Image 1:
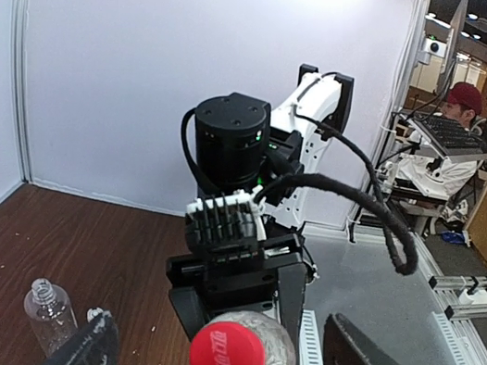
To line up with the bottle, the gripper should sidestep left.
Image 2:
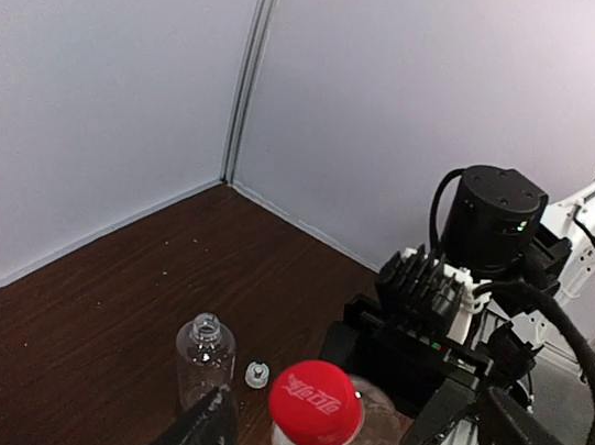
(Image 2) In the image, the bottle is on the left.
